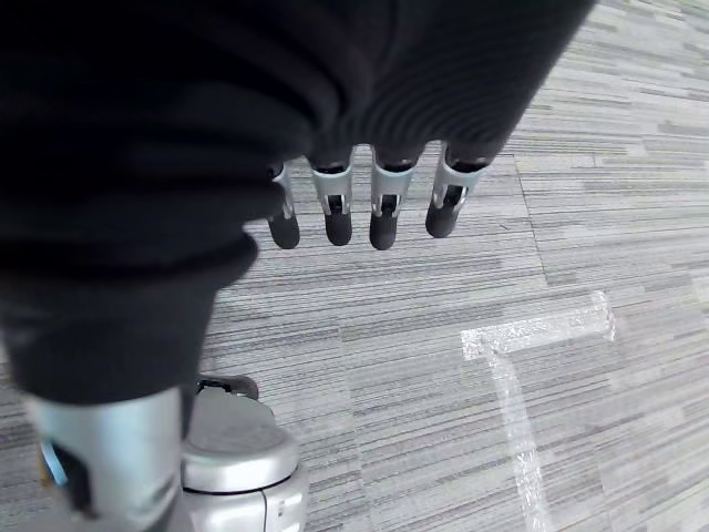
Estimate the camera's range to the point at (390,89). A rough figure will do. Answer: 69 mm
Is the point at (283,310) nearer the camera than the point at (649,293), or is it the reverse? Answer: the point at (283,310)
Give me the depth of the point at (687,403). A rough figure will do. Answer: 784 mm
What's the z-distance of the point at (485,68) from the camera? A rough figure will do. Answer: 67 mm
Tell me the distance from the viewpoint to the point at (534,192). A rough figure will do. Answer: 790 mm
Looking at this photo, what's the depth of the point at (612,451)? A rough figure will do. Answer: 701 mm
